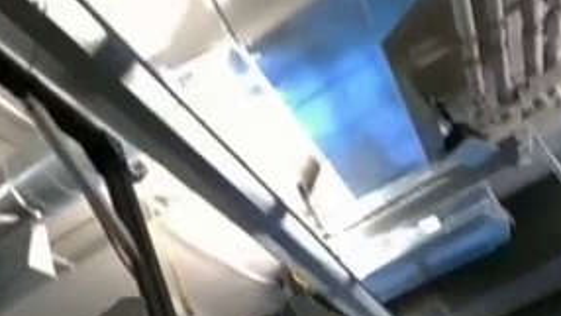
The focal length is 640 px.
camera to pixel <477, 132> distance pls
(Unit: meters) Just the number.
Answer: 3.368
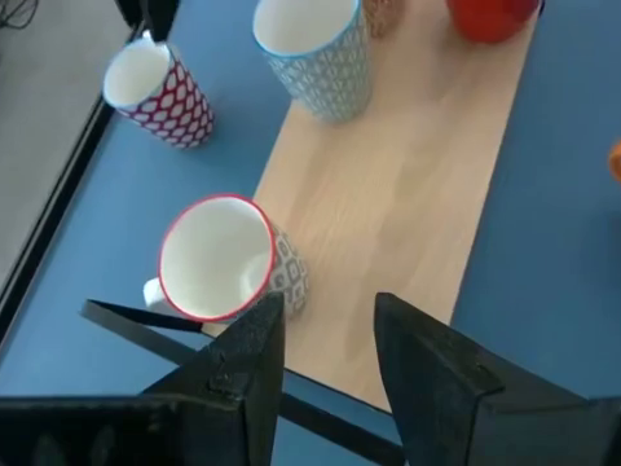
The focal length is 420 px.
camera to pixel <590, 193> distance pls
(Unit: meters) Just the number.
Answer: 0.346
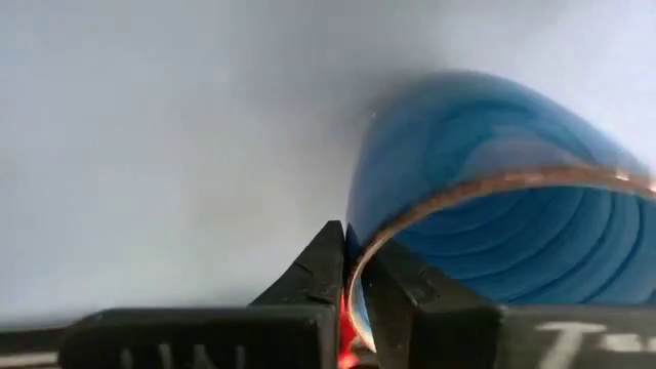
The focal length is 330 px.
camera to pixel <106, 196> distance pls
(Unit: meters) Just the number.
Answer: 0.179
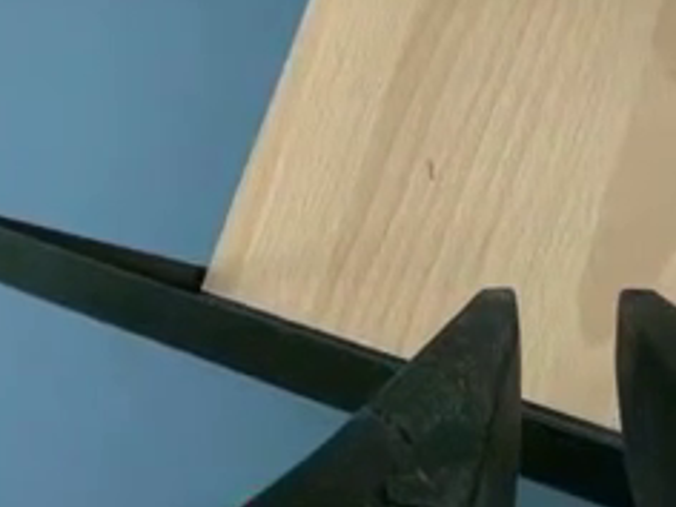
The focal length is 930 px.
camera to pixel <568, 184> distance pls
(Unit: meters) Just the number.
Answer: 0.294
